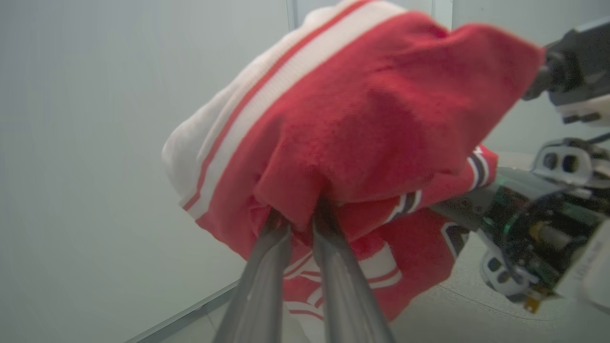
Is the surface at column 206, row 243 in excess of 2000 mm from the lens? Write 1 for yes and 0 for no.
0
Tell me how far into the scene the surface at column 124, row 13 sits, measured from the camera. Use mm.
464
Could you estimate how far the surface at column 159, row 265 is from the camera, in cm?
61.3
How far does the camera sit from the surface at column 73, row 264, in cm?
48.7
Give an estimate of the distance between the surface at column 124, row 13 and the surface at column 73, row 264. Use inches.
21.7
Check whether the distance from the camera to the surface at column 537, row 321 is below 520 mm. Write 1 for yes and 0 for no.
1
